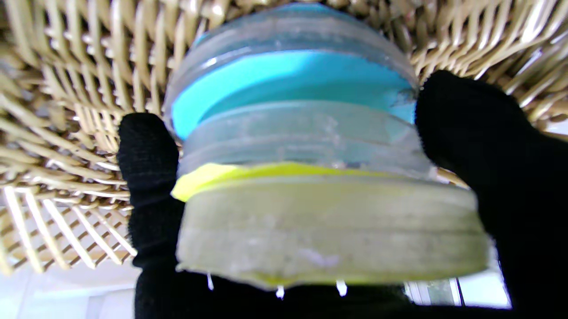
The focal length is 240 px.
**Question:** Camera distance of pixel (357, 46)? (Unit: cm) Spell it out.
**Answer:** Seven centimetres

**Question:** Give me the range from the camera to pixel (347, 61). (Unit: cm) Spell it out.
**Answer:** Seven centimetres

**Question:** distance from camera to the basket weave at (67, 88)? (Unit: cm) Spell it out.
**Answer:** Nine centimetres

